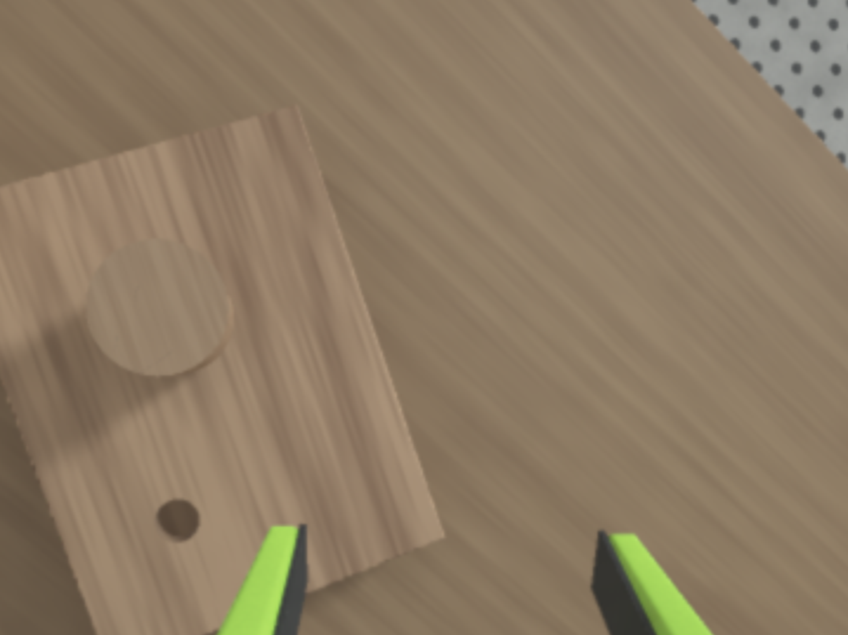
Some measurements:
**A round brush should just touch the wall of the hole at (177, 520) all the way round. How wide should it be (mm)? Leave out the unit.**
10

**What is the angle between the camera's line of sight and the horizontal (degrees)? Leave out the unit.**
76

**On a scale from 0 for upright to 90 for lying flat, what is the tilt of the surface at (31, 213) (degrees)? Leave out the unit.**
90

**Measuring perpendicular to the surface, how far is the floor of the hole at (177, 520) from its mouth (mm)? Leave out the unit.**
6

